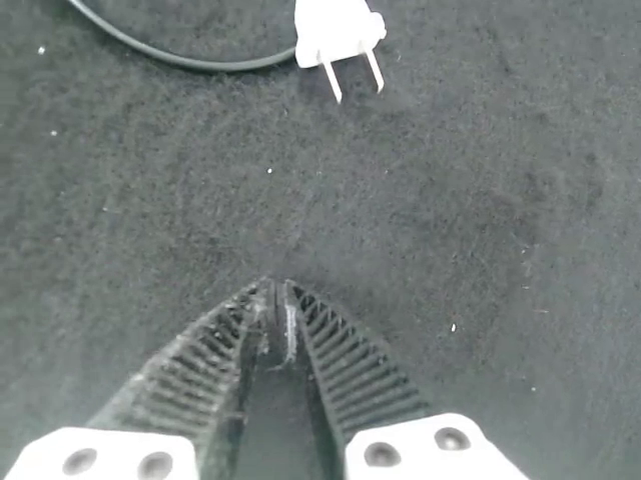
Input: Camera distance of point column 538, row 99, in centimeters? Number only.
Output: 15.7
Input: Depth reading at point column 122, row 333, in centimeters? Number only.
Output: 12.1
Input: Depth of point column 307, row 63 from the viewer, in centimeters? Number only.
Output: 13.3
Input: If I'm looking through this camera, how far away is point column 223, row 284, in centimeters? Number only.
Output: 12.8
